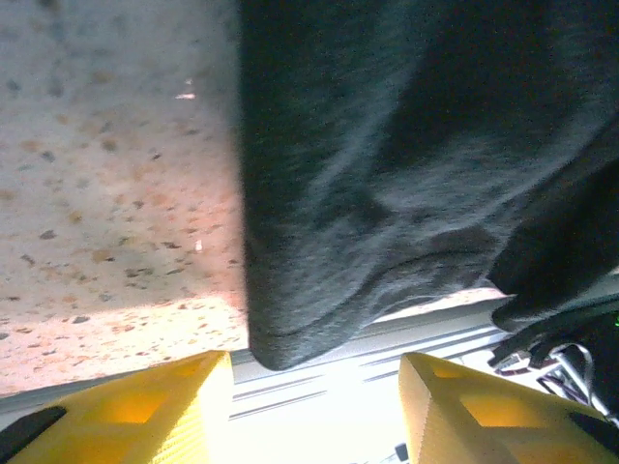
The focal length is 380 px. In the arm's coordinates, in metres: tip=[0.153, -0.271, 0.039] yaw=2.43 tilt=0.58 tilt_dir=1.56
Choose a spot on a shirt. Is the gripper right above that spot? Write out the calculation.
Shirt: at (290, 329)
Spot straight below the gripper: (297, 328)
Gap right in the image ≈ -0.002 m
Gap up in the image ≈ 0.001 m
Image right, in the arm's axes = (cos(yaw), sin(yaw)) = (cos(2.43), sin(2.43)) = (-0.757, 0.653)
Image up, in the arm's axes = (-sin(yaw), cos(yaw)) = (-0.653, -0.757)
Move = gap right * image right + gap up * image up = -0.002 * (-0.757, 0.653) + 0.001 * (-0.653, -0.757) = (0.001, -0.002) m
Goal = tip + move = (0.153, -0.271) + (0.001, -0.002) = (0.154, -0.273) m
Distance to move = sqrt(0.001^2 + (-0.002)^2) = 0.002 m
Lined up (within 0.02 m)? 0.002 < 0.02, so yes
